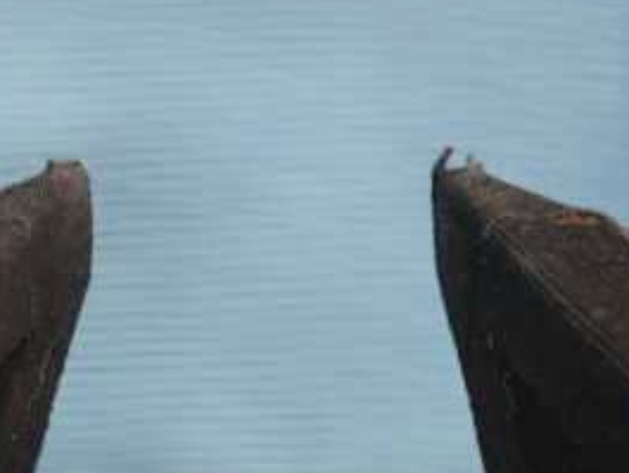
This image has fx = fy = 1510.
Relative to the camera, the spot at pixel (100, 448) sits at a depth of 21.2 centimetres.
The camera's distance to the spot at pixel (179, 186) comes out to 21.5 centimetres.
From the lens, the spot at pixel (342, 65) is about 21.9 centimetres away.
The distance between the lens and the spot at pixel (369, 65) is 21.9 centimetres.
